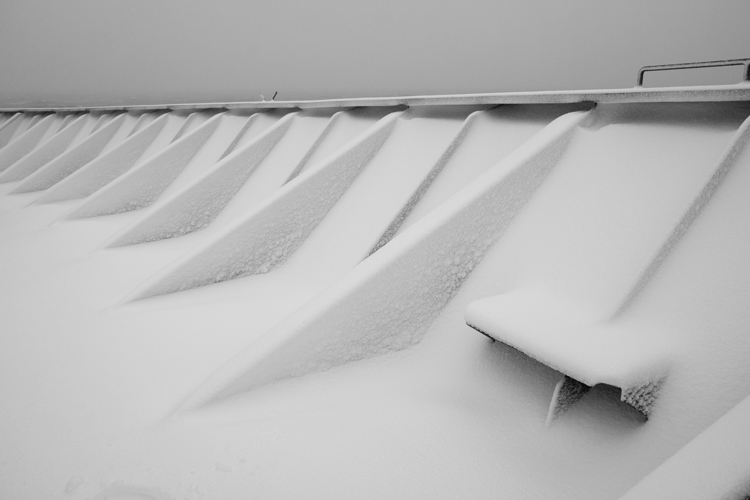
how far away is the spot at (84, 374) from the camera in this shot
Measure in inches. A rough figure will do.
about 59 inches

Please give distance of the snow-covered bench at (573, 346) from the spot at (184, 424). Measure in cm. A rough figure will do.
about 95 centimetres

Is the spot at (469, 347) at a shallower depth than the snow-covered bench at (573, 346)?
no

